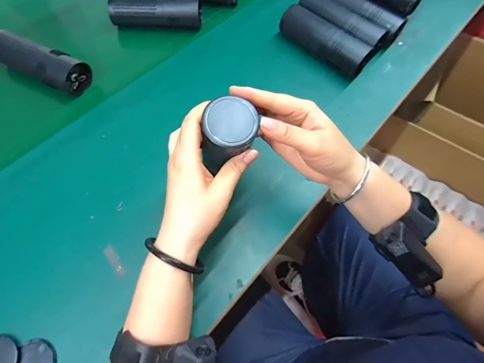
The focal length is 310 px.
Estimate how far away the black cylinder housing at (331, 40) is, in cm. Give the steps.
Opposite edges: (282, 15), (364, 65)
Real size ≈ 16.6 cm
Size in the image = √((364 − 282)² + (65 − 15)²) = 96 px
Distance = focal length × real size ÷ size in the image = 310 × 16.6 ÷ 96 = 53.6 cm
